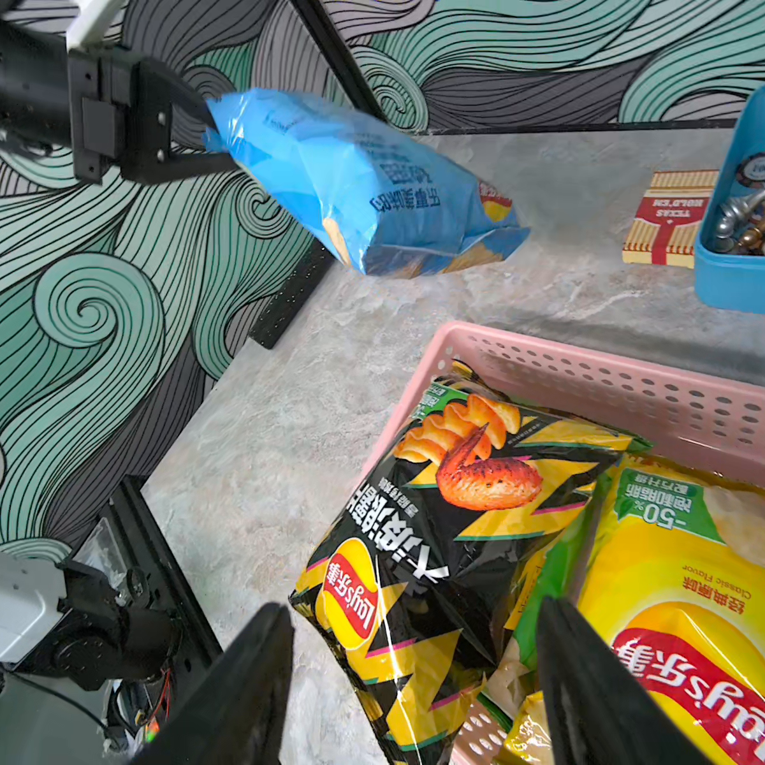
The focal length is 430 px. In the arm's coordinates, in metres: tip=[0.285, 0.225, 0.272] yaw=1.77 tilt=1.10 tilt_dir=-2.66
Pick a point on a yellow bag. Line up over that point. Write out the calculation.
Yellow bag: at (732, 588)
Going straight down, the gripper lands at: (597, 654)
Error right in the picture: about 0.082 m
Error up in the picture: about 0.026 m
Picture right, in the arm's axes = (cos(yaw), sin(yaw)) = (cos(1.77), sin(1.77)) = (-0.198, 0.980)
Picture up, in the arm's axes = (-sin(yaw), cos(yaw)) = (-0.980, -0.198)
Move = error right * picture right + error up * picture up = 0.082 * (-0.198, 0.980) + 0.026 * (-0.980, -0.198) = (-0.042, 0.075) m
New position = tip + move = (0.285, 0.225) + (-0.042, 0.075) = (0.243, 0.300) m
Distance to move = sqrt((-0.042)^2 + 0.075^2) = 0.086 m
Lined up already (within 0.02 m)? 0.086 >= 0.02, so no
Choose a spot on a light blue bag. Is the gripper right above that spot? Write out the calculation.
Light blue bag: at (401, 213)
Going straight down, the gripper lands at: (597, 654)
Error right in the picture: about -0.024 m
Error up in the picture: about 0.179 m
Picture right, in the arm's axes = (cos(yaw), sin(yaw)) = (cos(1.77), sin(1.77)) = (-0.198, 0.980)
Picture up, in the arm's axes = (-sin(yaw), cos(yaw)) = (-0.980, -0.198)
Move = error right * picture right + error up * picture up = -0.024 * (-0.198, 0.980) + 0.179 * (-0.980, -0.198) = (-0.171, -0.059) m
New position = tip + move = (0.285, 0.225) + (-0.171, -0.059) = (0.114, 0.166) m
Distance to move = sqrt((-0.171)^2 + (-0.059)^2) = 0.181 m
Lined up (within 0.02 m)? 0.181 >= 0.02, so no
